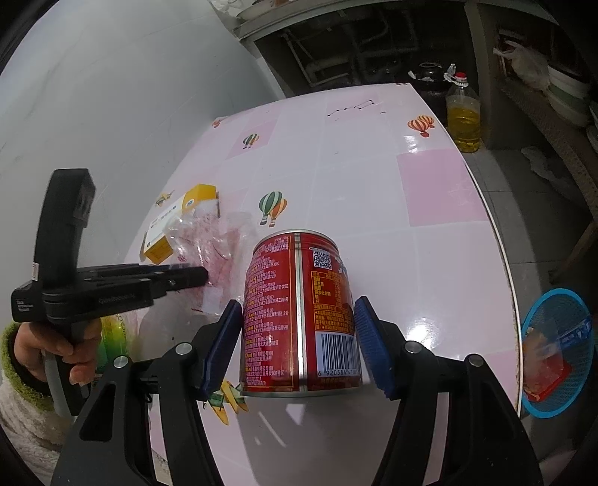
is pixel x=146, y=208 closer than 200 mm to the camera No
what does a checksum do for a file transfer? It lets you check that the file arrived without being corrupted.
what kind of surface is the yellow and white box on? A glossy pink and white tabletop
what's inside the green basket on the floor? The basket is blue; it holds plastic packaging.
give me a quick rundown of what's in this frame A gripper with dark blue pads is around a red can above a pink and white table printed with hot air balloons. Behind the can are a yellow and white box and some clear plastic, and a hand on the left holds another black device. On the right there's a bottle of yellow liquid and a blue basket on the floor.
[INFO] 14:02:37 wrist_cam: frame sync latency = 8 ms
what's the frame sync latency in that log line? The frame sync latency is 8 ms.
